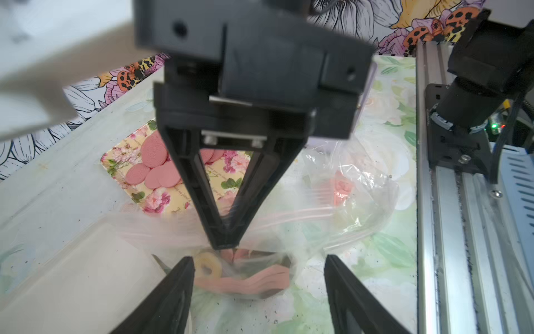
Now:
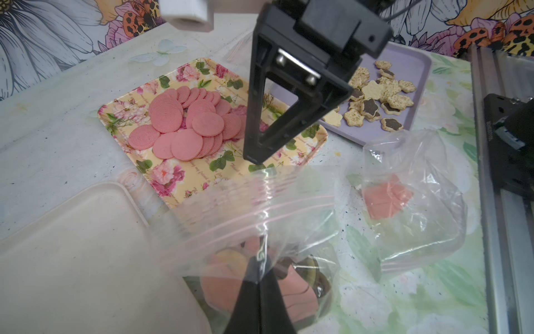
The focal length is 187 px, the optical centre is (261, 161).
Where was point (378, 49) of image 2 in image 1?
moved
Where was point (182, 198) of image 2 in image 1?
[169, 217]
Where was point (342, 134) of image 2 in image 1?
hidden
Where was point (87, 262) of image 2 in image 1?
[98, 279]
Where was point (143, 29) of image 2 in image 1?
[135, 82]
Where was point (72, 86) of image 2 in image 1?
[80, 142]
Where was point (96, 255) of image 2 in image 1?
[104, 273]
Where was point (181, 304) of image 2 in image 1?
hidden
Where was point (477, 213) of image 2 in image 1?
[413, 190]
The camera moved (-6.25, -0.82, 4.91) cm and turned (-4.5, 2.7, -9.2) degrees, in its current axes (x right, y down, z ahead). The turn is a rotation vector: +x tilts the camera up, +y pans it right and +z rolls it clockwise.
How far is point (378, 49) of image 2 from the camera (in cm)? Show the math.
Match in image 1: it moved, so can't triangulate
Depth ≈ 9.9 cm
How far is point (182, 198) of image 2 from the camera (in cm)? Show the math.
Match in image 1: (169, 217)
Lens distortion: small
With the camera's turn undone = (169, 217) rotated by (4.5, -2.7, 9.2) degrees = (153, 186)
Parallax in x = 153 − 182 = -29 px
Pixels from centre = 153 − 261 = -108 px
Depth = (focal length × move right − pixels from centre × move ahead) / parallax = (187 × (-6.25) − (-108) × 4.91) / (-29) = (-1168.75 − (-530.28)) / (-29) = -638.47 / (-29) = 22.0 cm
